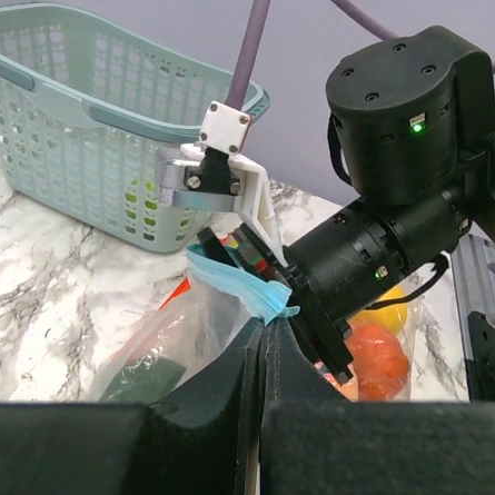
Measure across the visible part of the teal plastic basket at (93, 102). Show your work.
Physical size ≈ 23.6 cm
Edges: (43, 203), (119, 26)
Size in the image = √((119 - 43)² + (203 - 26)²) = 193 px
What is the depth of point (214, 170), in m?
0.197
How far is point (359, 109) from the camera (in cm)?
18.6
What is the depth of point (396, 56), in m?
0.198
